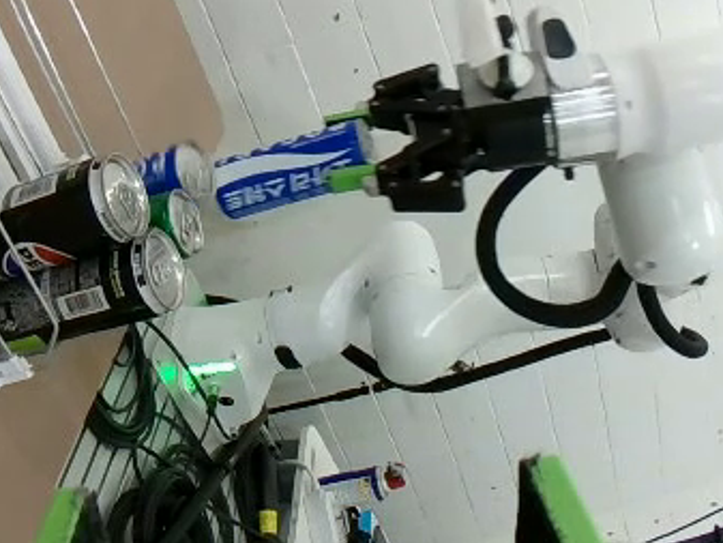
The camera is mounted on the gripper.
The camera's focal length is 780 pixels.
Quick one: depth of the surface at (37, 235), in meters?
approximately 0.438 m

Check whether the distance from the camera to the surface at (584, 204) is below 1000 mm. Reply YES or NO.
NO

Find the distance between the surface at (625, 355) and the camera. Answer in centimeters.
approximately 238.7 cm

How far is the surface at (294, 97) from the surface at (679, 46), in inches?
approximately 61.4 in

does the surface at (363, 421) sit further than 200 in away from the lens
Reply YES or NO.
NO

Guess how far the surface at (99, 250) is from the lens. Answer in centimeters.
approximately 45.0 cm

